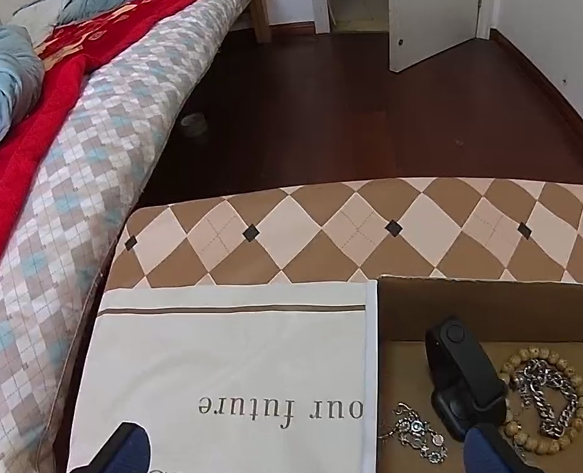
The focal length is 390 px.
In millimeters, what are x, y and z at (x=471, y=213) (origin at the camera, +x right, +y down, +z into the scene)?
(161, -27, 320)

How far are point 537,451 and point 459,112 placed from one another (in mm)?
1294

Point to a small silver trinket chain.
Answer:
[418,433]

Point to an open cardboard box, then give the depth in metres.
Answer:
(496, 289), 0.196 metres

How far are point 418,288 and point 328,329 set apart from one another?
0.08m

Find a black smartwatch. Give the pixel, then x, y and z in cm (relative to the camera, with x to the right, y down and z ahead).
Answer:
(461, 373), at (9.1, 7.0, 18.1)

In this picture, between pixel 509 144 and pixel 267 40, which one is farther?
pixel 267 40

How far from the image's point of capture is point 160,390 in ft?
0.82

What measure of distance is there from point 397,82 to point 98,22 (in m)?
1.18

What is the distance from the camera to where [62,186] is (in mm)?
422

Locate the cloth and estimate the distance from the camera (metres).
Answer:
[238, 363], 0.256 metres

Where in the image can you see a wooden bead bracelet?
(578,389)

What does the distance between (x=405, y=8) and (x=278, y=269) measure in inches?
57.02

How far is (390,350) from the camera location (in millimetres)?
245

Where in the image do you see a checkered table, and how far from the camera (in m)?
(364, 226), 0.323 m

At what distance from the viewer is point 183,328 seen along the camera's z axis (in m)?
0.28

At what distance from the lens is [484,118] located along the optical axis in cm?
121.2

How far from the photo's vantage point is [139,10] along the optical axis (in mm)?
1028

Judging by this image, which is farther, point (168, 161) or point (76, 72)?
point (168, 161)

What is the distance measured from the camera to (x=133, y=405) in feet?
0.80

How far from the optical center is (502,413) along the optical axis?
7.03 inches

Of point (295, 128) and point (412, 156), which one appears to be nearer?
point (412, 156)

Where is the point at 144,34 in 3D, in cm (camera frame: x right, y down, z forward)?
(-33.8, -49.3, 77.1)
